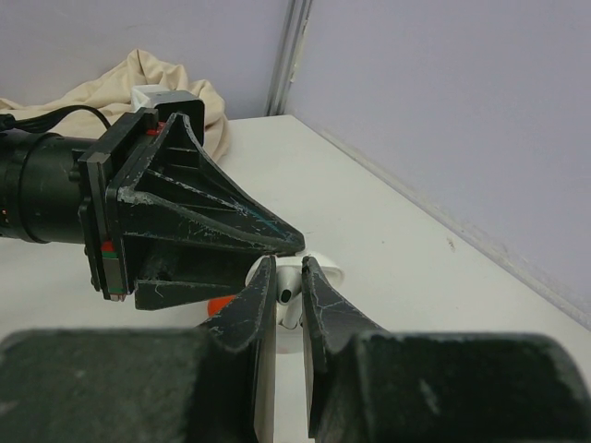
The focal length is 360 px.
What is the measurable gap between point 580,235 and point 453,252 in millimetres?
158

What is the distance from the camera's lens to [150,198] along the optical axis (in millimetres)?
145

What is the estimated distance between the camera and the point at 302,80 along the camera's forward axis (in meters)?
0.763

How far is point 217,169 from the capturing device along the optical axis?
19.0 cm

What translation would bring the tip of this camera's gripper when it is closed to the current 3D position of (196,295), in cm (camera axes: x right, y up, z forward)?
(-4.6, -1.8, 2.4)

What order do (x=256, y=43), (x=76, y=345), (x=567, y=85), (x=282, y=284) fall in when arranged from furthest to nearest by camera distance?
1. (x=256, y=43)
2. (x=567, y=85)
3. (x=282, y=284)
4. (x=76, y=345)

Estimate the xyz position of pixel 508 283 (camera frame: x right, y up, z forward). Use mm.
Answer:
(312, -90, 524)

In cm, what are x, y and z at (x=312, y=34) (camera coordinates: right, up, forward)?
(3.4, 37.2, 70.8)

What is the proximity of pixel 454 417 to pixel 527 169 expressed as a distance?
56.5 cm

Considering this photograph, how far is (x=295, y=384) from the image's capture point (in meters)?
0.323

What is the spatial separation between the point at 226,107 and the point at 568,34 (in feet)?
1.895

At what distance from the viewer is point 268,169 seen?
60.1 cm

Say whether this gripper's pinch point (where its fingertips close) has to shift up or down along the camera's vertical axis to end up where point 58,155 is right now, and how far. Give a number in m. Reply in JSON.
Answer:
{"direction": "up", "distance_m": 0.049}

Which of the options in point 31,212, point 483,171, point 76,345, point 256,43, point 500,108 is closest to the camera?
point 76,345

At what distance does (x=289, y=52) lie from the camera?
0.739 metres

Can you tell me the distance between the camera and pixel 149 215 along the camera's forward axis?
14.8 centimetres

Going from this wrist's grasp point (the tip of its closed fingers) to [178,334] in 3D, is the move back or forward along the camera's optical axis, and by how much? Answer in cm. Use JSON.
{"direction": "back", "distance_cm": 11.5}

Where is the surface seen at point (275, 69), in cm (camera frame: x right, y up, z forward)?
(-4.2, 32.8, 77.0)

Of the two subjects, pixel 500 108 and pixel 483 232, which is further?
pixel 483 232

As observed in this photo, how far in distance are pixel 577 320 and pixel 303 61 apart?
0.652 meters

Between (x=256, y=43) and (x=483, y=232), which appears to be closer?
(x=483, y=232)

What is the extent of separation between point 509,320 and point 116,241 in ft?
1.588

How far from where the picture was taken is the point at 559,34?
0.431 metres

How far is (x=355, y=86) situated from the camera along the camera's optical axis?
0.668m

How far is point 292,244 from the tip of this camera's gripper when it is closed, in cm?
1.6

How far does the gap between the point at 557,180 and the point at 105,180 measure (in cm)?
53.7
